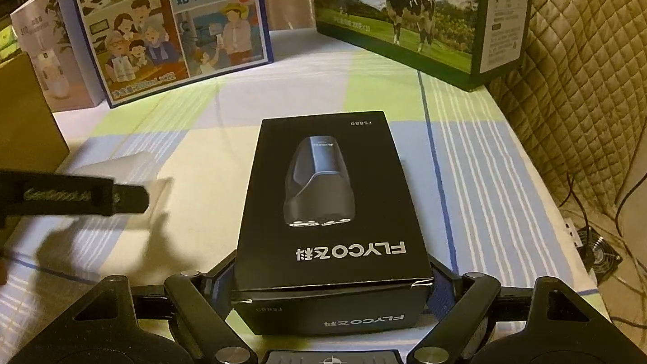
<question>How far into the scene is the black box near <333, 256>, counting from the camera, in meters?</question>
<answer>0.117m from the camera.</answer>
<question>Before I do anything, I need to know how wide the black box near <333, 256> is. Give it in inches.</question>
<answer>It's about 2.7in across.</answer>
